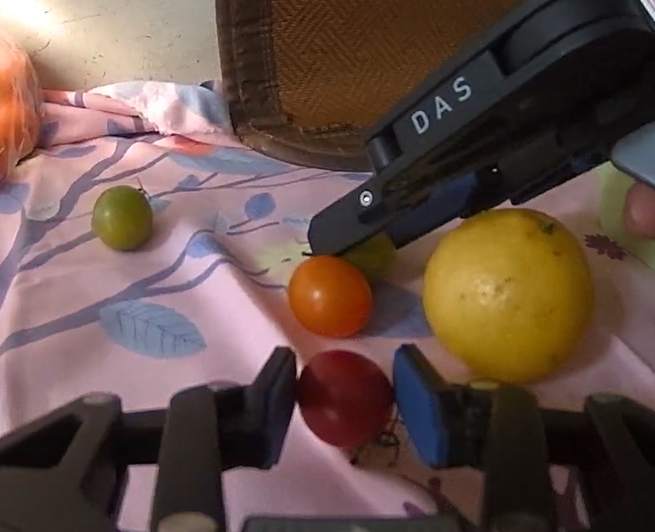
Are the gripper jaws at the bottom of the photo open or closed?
The jaws are partly open, with a gap between their tips.

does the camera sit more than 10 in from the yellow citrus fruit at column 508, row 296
No.

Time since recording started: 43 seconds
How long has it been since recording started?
It has been 43 seconds since recording started.

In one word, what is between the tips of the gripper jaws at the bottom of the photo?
Tomato

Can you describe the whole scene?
Several small round fruits in green, orange and red, along with a larger yellow fruit, sit on a pink cloth printed with branches and leaves. A black device marked DAS reaches in from the upper right, and gripper jaws show along the bottom. A brown woven item with a dark border is at the back.

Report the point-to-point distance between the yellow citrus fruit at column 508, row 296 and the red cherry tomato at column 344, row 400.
2.7 in.

